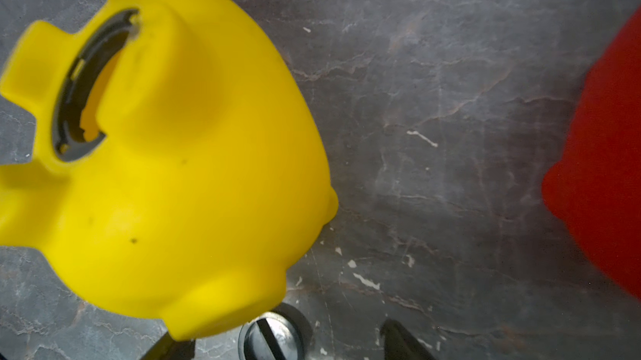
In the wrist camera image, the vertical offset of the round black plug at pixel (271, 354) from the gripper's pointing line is 5.2 cm down.
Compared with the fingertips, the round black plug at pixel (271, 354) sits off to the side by 0.8 cm left.
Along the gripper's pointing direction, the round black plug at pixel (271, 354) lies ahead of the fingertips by 2.6 cm.
